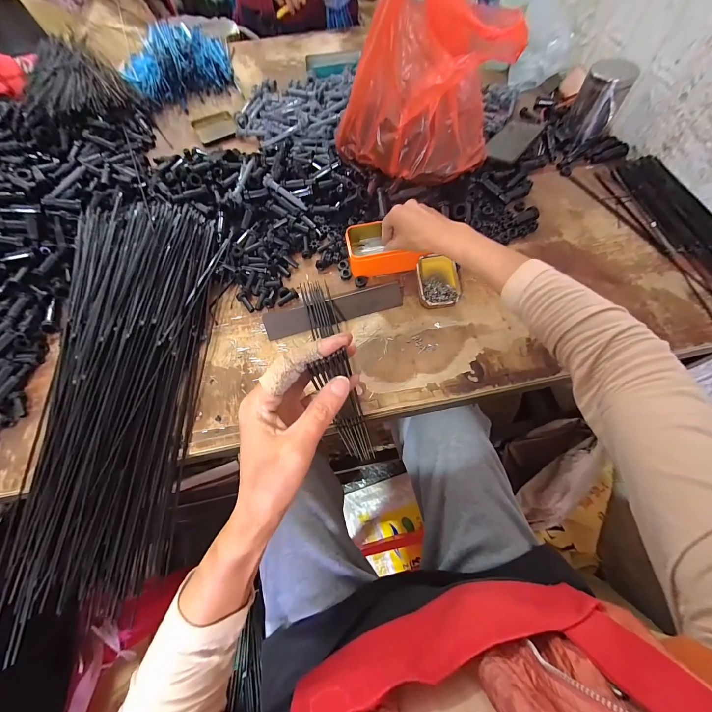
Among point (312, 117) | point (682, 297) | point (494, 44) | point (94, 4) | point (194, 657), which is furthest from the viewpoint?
point (94, 4)

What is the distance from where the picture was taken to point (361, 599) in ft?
1.465

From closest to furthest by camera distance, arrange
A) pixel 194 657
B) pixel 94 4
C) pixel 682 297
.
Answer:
1. pixel 194 657
2. pixel 682 297
3. pixel 94 4

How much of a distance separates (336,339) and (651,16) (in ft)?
2.601

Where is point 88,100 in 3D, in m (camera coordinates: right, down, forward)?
(-0.601, -0.572, 0.714)

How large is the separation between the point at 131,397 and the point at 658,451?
559 mm

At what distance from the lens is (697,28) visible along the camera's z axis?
470 mm

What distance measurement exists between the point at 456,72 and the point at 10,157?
869 mm

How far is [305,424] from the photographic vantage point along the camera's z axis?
0.737 ft

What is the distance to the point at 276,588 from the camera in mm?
431

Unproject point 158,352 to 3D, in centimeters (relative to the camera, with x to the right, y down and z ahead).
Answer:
(-28.0, -0.5, 45.1)

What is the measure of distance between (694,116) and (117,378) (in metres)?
0.946

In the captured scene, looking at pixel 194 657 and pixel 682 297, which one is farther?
pixel 682 297

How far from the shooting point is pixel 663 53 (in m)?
0.519

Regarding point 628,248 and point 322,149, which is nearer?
point 628,248

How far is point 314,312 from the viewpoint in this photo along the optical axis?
48.5 centimetres

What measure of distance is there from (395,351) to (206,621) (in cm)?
36.2

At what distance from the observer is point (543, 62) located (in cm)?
69.5

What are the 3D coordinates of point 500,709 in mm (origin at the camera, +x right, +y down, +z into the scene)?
(84, 207, 187)

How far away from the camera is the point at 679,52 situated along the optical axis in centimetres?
49.8

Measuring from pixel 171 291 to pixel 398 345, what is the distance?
0.358 meters

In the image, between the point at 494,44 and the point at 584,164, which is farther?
the point at 584,164

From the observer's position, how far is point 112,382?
0.428 meters
